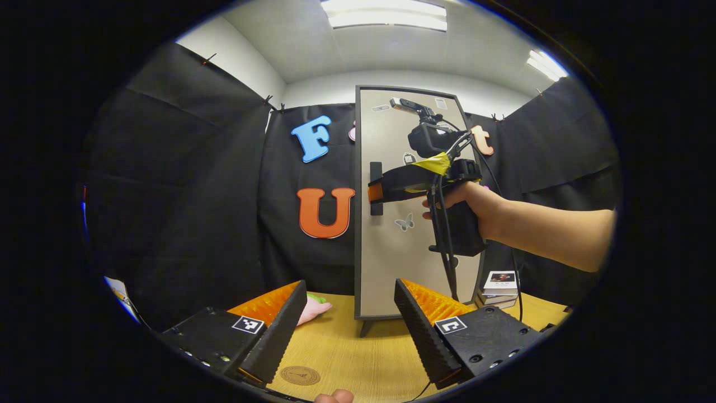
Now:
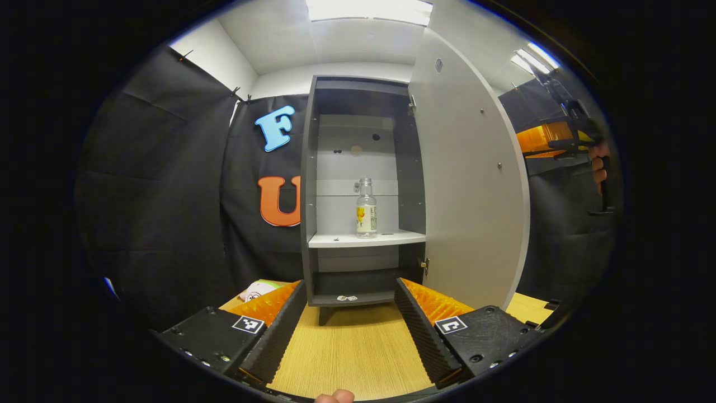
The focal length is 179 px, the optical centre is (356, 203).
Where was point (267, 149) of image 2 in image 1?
[305, 160]
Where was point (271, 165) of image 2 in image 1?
[310, 176]
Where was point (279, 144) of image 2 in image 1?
[318, 155]
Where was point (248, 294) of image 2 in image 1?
hidden
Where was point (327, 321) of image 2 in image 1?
[367, 333]
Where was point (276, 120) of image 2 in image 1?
[312, 130]
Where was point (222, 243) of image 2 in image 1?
[257, 253]
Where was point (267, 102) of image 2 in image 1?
[301, 112]
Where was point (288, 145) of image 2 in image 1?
[327, 156]
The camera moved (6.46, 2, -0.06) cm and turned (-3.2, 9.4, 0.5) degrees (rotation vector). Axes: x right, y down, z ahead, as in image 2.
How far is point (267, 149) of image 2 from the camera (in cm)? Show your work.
In image 1: (305, 160)
Lens distortion: too large to triangulate
Depth ≈ 90.4 cm
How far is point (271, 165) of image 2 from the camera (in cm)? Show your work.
In image 1: (310, 176)
Lens distortion: too large to triangulate
Depth ≈ 89.2 cm
